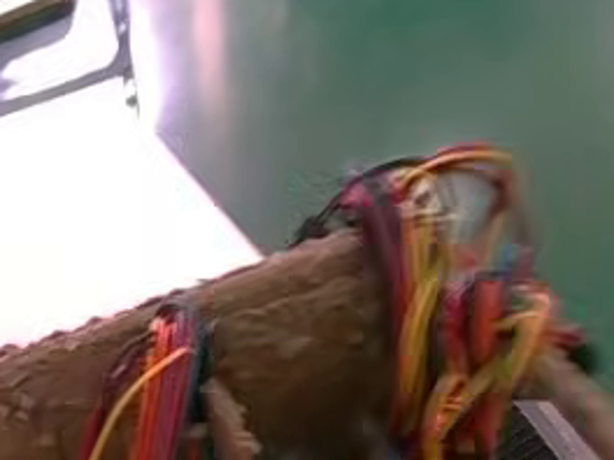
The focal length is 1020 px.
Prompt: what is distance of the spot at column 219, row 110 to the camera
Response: Approximately 225.0 cm

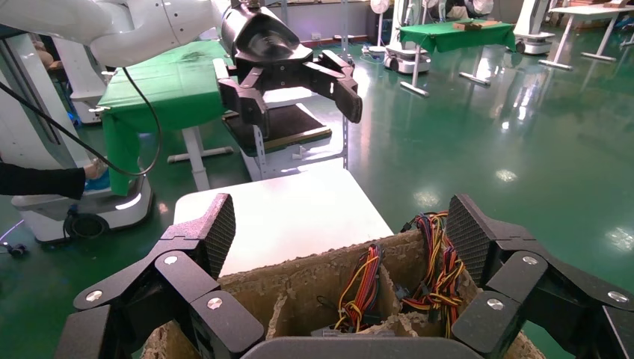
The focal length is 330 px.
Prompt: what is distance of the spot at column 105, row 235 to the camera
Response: Approximately 189.8 cm

